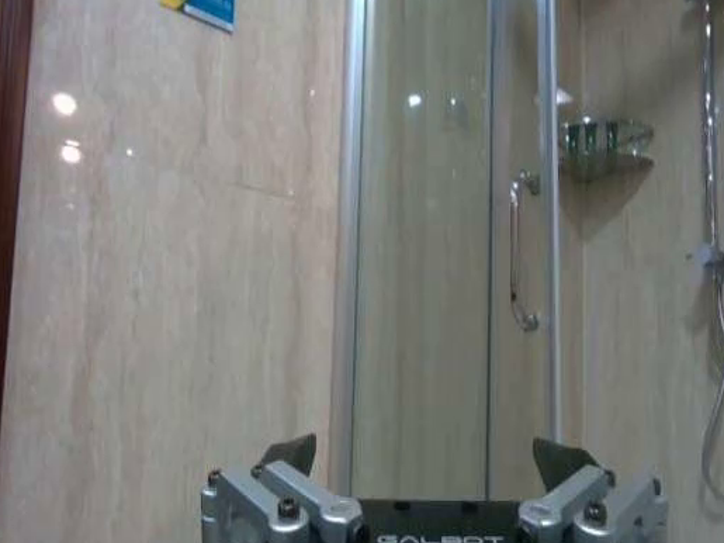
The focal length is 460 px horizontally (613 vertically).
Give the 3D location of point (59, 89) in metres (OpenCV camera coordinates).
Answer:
(-0.447, -0.202, 0.738)

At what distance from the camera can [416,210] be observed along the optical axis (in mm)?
808

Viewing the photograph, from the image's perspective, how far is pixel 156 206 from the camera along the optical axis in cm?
79.0

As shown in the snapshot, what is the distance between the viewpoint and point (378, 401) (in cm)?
85.1

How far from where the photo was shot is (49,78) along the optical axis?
0.73m

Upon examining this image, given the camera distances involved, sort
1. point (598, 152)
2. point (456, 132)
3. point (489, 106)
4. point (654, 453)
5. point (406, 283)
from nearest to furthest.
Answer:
point (489, 106) → point (456, 132) → point (406, 283) → point (654, 453) → point (598, 152)

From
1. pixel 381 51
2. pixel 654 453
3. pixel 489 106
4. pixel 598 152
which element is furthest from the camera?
pixel 598 152

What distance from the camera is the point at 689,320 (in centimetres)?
112.8

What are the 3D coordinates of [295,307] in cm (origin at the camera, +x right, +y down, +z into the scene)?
(-12.2, 5.2, 89.5)

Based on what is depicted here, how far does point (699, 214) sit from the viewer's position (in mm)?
1134

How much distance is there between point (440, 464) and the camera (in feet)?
2.24

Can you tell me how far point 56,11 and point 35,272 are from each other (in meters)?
0.29

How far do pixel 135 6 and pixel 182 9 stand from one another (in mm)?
71

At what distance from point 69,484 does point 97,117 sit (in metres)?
0.42

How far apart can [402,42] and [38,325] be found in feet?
2.39

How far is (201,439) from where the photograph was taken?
0.79 metres

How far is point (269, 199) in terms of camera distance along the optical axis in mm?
887

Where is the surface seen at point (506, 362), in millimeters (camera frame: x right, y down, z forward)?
(197, 91, 600)

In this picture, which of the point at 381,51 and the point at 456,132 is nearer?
the point at 456,132

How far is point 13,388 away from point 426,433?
591 mm

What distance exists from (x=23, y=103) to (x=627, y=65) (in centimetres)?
146.2

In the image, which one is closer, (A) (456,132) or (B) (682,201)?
(A) (456,132)

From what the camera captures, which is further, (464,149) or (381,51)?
(381,51)
